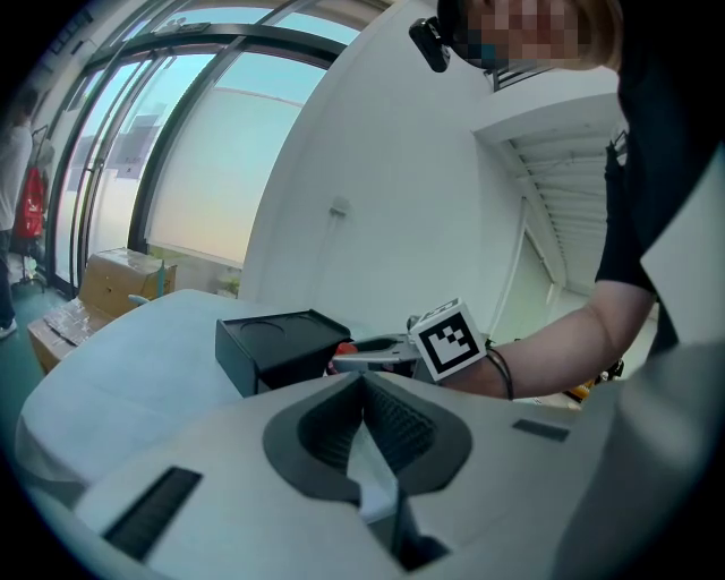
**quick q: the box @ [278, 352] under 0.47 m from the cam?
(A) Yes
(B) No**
(A)

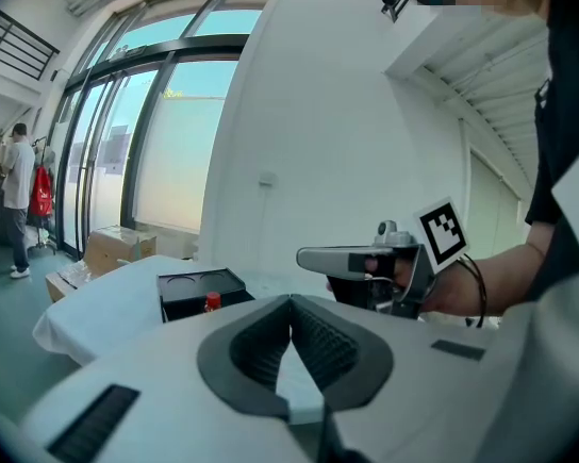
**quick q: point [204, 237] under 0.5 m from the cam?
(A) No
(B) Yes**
(A)

